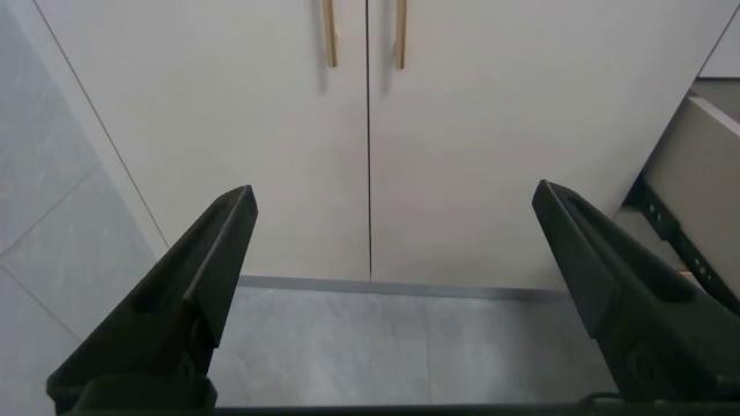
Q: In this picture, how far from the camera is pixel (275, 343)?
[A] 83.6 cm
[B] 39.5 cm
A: A
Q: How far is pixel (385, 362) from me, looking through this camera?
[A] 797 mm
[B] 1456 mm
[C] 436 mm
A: A
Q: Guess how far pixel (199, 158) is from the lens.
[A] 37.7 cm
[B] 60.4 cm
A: B
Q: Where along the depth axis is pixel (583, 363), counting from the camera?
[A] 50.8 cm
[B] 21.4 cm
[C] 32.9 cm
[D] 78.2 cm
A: D
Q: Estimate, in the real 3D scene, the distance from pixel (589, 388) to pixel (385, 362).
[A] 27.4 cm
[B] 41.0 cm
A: B
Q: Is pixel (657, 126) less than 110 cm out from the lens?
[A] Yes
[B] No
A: A
